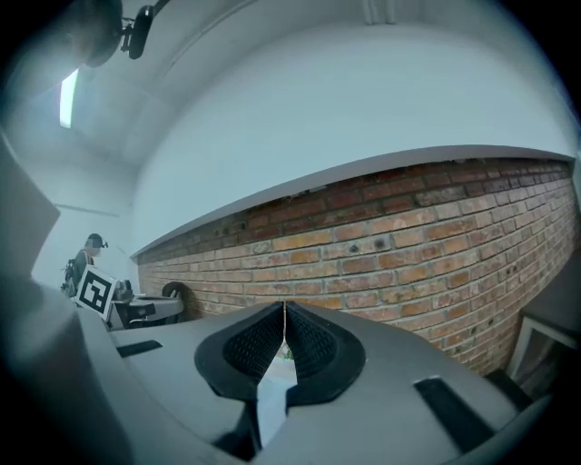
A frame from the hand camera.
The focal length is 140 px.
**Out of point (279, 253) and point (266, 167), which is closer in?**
point (266, 167)

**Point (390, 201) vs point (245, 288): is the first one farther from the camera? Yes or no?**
no

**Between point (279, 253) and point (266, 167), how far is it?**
~32.3 cm

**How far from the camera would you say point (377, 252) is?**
~40.2 cm

